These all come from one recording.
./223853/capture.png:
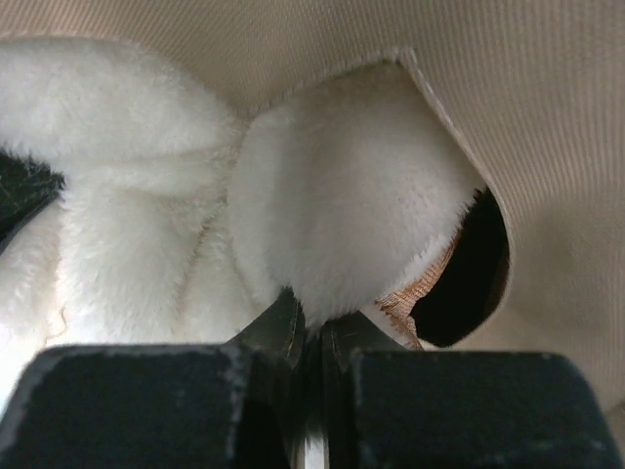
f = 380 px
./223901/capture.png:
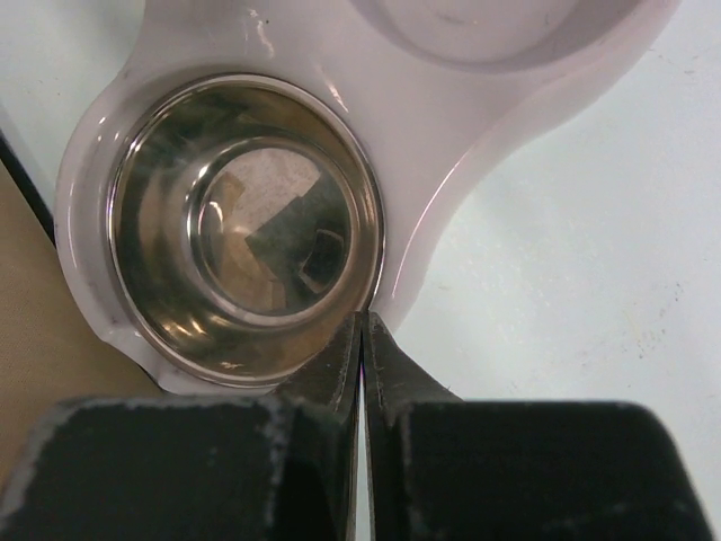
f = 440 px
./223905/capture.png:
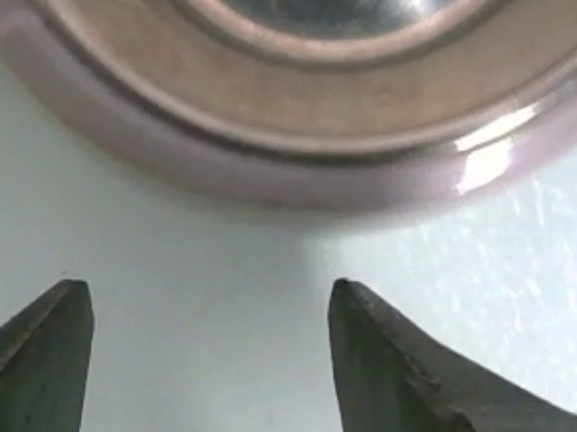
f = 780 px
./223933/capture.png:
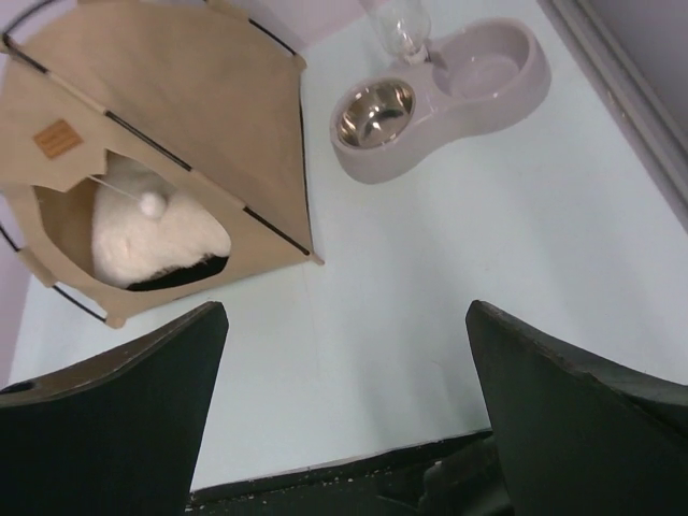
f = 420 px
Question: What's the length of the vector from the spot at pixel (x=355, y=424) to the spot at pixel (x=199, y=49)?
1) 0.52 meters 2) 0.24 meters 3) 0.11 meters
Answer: 1)

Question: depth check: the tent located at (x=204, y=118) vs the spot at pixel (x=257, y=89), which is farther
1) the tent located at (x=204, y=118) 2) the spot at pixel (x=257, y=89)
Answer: 2)

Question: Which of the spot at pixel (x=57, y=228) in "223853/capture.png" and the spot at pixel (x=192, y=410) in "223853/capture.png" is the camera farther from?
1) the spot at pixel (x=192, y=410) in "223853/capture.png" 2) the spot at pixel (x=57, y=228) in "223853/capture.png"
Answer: 2)

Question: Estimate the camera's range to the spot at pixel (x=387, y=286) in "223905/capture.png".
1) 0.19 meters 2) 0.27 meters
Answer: 1)

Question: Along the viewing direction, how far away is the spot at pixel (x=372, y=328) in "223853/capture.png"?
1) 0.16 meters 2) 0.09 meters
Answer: 2)

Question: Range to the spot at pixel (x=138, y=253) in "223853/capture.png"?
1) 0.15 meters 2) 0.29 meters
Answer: 1)

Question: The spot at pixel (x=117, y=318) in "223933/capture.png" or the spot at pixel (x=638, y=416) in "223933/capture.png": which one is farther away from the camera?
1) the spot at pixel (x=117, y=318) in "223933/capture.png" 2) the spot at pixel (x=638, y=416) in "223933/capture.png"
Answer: 1)

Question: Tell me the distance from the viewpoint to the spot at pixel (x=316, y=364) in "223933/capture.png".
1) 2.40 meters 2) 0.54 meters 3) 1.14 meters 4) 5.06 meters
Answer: 2)

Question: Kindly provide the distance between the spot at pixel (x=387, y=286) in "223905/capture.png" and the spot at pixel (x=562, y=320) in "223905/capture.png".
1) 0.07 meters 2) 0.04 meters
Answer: 2)

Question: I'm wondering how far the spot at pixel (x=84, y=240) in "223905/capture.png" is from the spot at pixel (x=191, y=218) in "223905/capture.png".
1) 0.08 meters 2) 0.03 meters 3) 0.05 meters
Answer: 2)

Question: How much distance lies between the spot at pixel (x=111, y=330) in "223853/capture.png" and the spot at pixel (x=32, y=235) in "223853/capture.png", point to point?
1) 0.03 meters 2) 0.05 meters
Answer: 2)

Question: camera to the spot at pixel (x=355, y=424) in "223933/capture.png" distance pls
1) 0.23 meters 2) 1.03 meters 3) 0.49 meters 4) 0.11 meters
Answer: 3)

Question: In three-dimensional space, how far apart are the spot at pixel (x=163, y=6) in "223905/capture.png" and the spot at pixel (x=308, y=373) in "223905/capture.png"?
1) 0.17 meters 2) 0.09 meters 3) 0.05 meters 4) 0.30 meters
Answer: 2)

